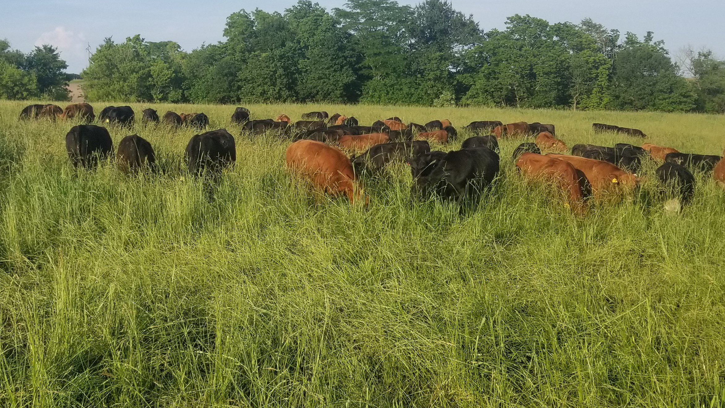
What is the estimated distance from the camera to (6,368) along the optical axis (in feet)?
11.8

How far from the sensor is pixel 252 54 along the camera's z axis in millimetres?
56153

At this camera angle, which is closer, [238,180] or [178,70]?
[238,180]

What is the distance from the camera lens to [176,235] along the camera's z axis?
6362 millimetres

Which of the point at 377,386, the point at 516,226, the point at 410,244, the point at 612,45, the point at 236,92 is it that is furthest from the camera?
the point at 612,45

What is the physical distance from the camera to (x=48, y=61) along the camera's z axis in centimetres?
6529

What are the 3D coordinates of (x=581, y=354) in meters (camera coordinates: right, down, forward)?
(1.23, 0.85, 4.17)

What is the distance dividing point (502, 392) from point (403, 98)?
52.1 metres

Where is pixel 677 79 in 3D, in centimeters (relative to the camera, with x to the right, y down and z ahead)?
(2499, -1012, 5796)

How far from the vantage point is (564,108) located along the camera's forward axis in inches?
1991

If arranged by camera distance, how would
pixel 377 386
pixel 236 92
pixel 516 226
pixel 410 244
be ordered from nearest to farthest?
pixel 377 386
pixel 410 244
pixel 516 226
pixel 236 92

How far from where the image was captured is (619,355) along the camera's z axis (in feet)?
14.0

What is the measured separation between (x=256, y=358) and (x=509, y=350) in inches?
61.2

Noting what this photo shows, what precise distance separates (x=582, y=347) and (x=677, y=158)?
35.4 ft

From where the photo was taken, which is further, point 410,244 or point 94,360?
point 410,244

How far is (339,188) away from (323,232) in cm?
163

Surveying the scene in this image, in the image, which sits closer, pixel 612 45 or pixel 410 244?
pixel 410 244

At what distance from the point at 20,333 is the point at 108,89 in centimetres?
5452

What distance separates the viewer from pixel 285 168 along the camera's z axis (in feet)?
31.3

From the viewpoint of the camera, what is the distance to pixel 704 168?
43.4 ft

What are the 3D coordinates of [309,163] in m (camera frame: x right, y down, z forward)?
(-0.71, -0.53, 8.90)

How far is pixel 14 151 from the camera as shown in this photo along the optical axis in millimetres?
10158

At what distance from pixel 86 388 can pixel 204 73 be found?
55.4 m
